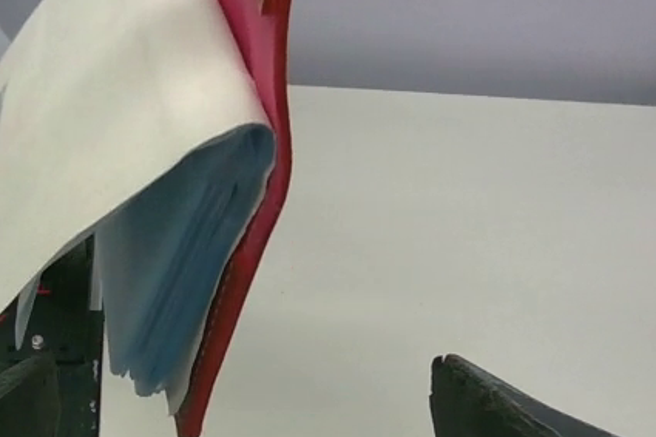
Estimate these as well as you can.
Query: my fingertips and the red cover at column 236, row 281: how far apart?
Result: roughly 0.034 meters
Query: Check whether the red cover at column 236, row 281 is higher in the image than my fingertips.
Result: yes
